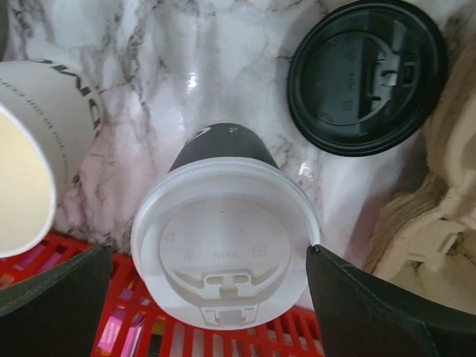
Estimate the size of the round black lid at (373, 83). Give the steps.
Real size ≈ 9.0 cm
Edges: (316, 26), (417, 127)
Size in pixels = √((417 - 316)² + (127 - 26)²) = 143 px
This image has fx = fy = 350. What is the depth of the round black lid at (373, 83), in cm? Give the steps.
Depth = focal length × real size / size in pixels = 350 × 9.0 / 143 = 22.0 cm
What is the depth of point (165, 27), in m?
0.213
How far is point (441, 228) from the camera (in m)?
0.259
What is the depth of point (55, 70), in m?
0.197
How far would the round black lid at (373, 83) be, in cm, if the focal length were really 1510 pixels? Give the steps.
Depth = focal length × real size / size in pixels = 1510 × 9.0 / 143 = 95.0 cm
